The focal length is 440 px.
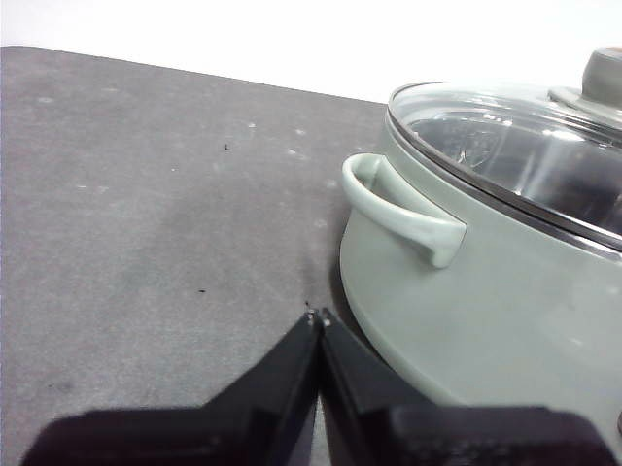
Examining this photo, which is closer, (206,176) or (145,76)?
(206,176)

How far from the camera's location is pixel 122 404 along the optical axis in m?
0.230

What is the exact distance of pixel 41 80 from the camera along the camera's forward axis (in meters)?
0.572

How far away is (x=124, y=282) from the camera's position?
0.994 ft

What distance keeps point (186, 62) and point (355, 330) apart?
59.2cm

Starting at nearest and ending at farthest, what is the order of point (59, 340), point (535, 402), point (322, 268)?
point (535, 402) → point (59, 340) → point (322, 268)

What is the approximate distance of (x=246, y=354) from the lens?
0.271 metres

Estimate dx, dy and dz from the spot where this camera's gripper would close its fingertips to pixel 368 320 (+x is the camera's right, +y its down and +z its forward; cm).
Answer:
(3.2, 2.8, 14.5)

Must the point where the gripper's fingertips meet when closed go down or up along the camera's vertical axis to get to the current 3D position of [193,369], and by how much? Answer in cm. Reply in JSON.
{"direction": "down", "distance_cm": 5.2}

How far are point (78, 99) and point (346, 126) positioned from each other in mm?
349

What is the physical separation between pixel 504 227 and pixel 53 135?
1.481 ft

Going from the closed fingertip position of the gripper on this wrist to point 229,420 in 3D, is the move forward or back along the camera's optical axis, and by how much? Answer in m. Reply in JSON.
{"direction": "back", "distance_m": 0.078}

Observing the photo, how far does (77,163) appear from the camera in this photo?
418mm

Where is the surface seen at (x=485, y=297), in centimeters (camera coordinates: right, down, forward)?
(7.6, 2.9, 20.2)

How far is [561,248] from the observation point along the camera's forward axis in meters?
0.177

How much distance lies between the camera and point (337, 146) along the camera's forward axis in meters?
0.577

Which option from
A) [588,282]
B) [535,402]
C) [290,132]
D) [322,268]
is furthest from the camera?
[290,132]

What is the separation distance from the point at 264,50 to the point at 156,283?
0.536 meters

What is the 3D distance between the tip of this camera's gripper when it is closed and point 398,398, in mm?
54

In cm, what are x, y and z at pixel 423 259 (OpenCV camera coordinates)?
(5.3, 1.3, 22.2)

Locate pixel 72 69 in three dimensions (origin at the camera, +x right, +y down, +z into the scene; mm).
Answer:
(-347, -232, 626)

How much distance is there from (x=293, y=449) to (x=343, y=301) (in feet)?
0.784

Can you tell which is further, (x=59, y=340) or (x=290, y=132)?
(x=290, y=132)

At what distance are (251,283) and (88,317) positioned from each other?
10.6 cm

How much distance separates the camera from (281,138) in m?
0.565

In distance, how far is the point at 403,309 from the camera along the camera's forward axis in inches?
9.62
